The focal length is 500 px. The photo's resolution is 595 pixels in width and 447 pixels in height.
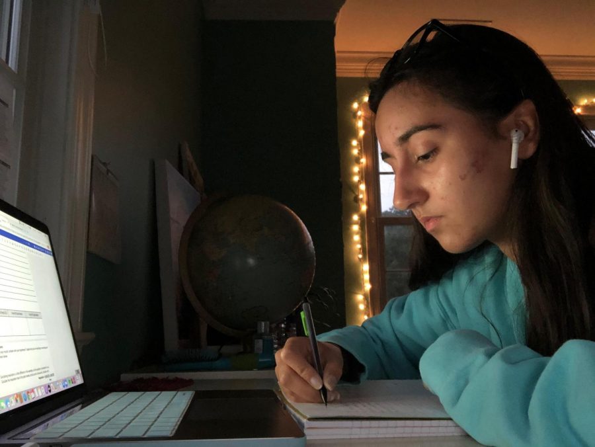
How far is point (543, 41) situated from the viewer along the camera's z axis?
3906 mm

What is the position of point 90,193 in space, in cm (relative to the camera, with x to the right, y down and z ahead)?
(-39, -6, 96)

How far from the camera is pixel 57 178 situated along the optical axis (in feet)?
2.90

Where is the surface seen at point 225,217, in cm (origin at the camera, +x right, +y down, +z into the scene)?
(-19, -2, 134)

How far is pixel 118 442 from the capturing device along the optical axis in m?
0.43

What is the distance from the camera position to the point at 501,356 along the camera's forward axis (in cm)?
48

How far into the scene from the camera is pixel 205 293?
1332mm

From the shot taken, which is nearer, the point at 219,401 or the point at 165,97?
the point at 219,401

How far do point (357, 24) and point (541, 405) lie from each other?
3.59 meters

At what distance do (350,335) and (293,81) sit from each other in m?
2.18

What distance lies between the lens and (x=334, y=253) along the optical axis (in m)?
2.73

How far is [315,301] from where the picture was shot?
2557 mm

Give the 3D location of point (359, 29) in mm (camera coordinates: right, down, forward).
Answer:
(461, -1432, 3697)

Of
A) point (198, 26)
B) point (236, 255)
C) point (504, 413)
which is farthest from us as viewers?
point (198, 26)

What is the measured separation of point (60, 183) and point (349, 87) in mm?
3506

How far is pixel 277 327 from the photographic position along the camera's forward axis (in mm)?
1736

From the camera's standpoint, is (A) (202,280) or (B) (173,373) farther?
(A) (202,280)

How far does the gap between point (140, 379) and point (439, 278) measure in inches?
25.8

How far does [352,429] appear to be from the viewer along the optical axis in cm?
52

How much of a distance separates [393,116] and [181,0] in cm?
166

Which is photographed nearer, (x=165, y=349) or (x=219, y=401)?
(x=219, y=401)

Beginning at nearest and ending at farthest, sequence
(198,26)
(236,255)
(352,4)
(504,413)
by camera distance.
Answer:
(504,413), (236,255), (198,26), (352,4)

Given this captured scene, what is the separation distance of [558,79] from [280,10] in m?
2.62
